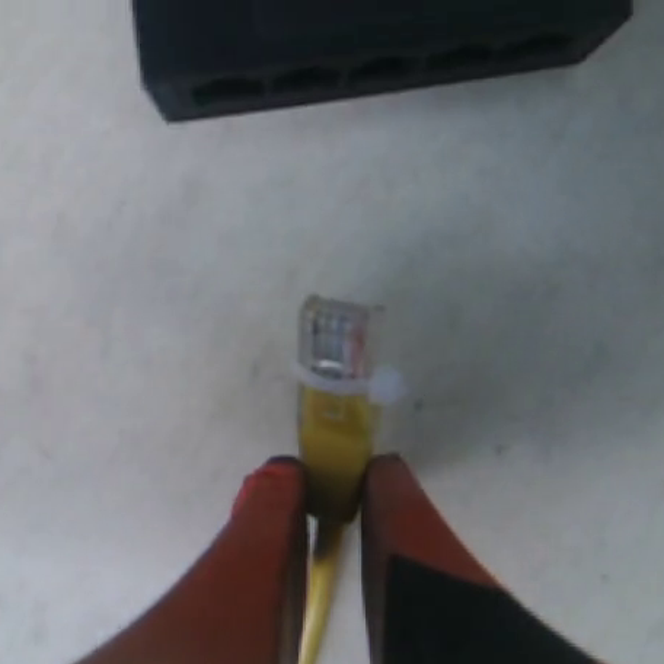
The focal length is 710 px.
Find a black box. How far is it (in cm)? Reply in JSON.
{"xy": [216, 57], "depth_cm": 11.9}
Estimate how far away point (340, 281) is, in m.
0.143
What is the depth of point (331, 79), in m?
0.129
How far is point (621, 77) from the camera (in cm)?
14.7
